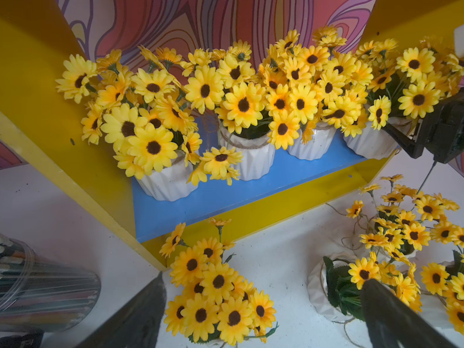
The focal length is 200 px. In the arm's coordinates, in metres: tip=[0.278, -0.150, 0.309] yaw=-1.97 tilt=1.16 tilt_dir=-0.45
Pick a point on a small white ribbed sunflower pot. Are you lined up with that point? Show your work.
Small white ribbed sunflower pot: at (325, 309)
Spot straight below the gripper: (246, 324)
Error right in the image ≈ 0.131 m
Error up in the image ≈ 0.029 m
Image right, in the arm's axes = (cos(yaw), sin(yaw)) = (cos(-1.97), sin(-1.97)) = (-0.389, -0.921)
Image up, in the arm's axes = (-sin(yaw), cos(yaw)) = (0.921, -0.389)
Move = error right × image right + error up × image up = 0.131 × (-0.389, -0.921) + 0.029 × (0.921, -0.389) = (-0.024, -0.132) m
New position = tip + move = (0.278, -0.150) + (-0.024, -0.132) = (0.254, -0.282) m
Length of the move = √((-0.024)² + (-0.132)²) = 0.134 m
Lined up (within 0.02 m)? 0.134 ≥ 0.02, so no
